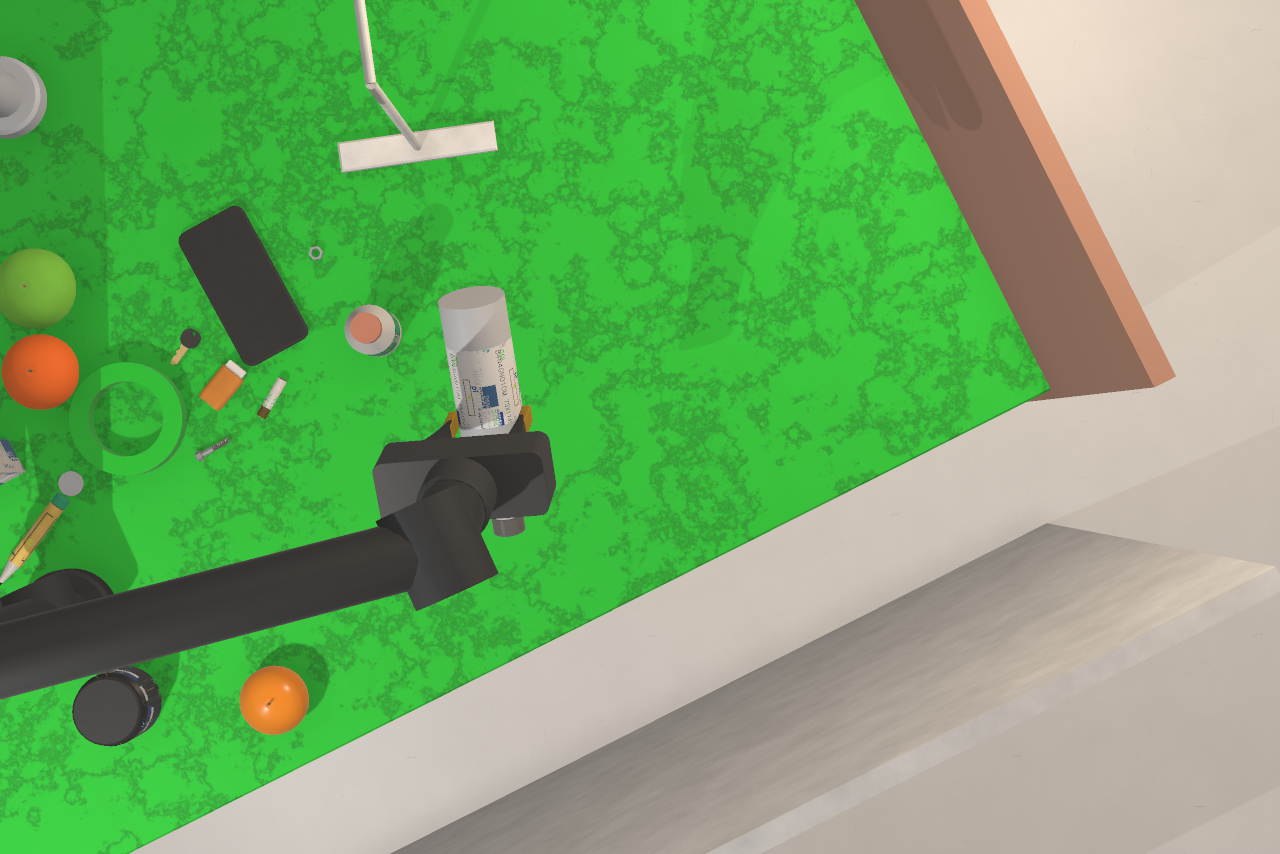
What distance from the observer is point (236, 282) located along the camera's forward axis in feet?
7.798

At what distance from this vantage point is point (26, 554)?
7.772 feet

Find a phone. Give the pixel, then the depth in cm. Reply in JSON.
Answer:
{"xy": [243, 285], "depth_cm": 237.7}

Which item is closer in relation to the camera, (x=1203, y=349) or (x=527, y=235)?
(x=527, y=235)

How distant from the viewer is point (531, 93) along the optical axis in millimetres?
2387

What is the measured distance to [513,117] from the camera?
7.829 feet

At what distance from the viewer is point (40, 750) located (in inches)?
93.75

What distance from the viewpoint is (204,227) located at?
7.799 ft

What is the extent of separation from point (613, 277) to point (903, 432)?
1.099ft

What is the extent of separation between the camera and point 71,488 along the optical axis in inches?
93.75

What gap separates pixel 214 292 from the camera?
7.798ft

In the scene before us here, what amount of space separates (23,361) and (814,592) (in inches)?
43.48

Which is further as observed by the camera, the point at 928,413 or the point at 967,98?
the point at 928,413

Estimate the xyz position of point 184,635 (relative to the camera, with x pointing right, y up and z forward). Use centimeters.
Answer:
(-35.2, -16.1, 180.7)

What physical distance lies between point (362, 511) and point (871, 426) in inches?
20.68

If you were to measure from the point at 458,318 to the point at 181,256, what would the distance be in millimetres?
445

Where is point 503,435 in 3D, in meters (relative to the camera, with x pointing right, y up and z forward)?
(-0.117, -0.007, 2.012)

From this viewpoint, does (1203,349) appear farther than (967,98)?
Yes
